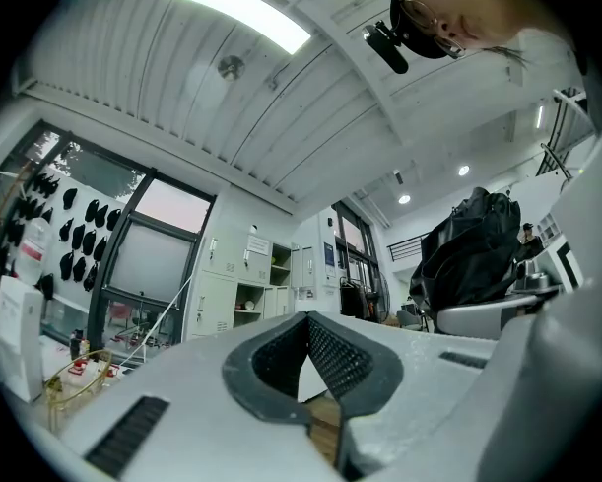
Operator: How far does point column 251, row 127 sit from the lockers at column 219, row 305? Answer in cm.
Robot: 178.3 cm
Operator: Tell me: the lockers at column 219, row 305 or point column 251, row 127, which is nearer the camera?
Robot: the lockers at column 219, row 305
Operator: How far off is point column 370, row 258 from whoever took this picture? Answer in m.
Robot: 4.984 m
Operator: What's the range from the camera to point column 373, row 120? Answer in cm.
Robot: 125.6 cm
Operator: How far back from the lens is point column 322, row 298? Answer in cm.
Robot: 237.7 cm
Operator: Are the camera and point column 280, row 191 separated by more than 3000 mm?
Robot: no
